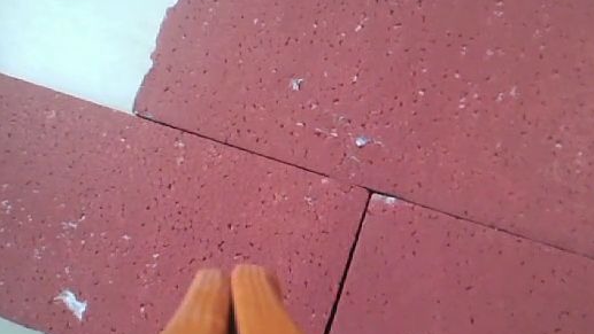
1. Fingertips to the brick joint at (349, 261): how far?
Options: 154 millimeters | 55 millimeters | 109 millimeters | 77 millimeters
154 millimeters
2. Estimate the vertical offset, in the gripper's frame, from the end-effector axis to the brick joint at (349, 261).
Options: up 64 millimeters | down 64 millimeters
down 64 millimeters
